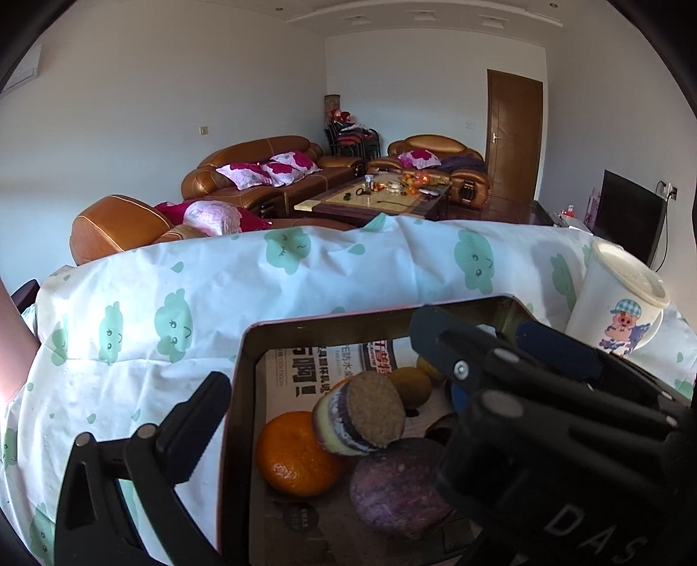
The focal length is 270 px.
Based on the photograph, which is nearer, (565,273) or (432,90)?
(565,273)

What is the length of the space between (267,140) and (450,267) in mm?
3178

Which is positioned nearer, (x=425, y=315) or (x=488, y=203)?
(x=425, y=315)

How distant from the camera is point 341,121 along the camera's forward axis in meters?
3.456

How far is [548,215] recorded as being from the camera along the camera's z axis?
108.23 inches

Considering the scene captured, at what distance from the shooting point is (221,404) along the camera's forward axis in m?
0.086

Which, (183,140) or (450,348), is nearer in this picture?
(450,348)

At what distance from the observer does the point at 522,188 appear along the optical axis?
3.239 metres

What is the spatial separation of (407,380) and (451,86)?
4468 millimetres

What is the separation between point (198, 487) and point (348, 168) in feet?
11.179

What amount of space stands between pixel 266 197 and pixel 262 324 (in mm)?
2020

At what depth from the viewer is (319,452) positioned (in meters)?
0.106

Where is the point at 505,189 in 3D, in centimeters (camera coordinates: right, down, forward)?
(260.5, -171.4, 337.6)

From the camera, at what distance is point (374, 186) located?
1.843 m

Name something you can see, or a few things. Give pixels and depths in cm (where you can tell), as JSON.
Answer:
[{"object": "dark metal tray", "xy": [330, 322], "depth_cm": 17.1}, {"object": "cloud-print tablecloth", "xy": [130, 314], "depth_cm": 20.7}, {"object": "cartoon pig", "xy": [622, 326]}, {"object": "layered round cake", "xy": [361, 418], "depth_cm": 9.3}]

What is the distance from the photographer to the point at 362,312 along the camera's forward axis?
171 mm

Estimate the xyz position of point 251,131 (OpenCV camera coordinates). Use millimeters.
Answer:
(-1073, -1990, 2609)

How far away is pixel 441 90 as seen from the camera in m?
2.888
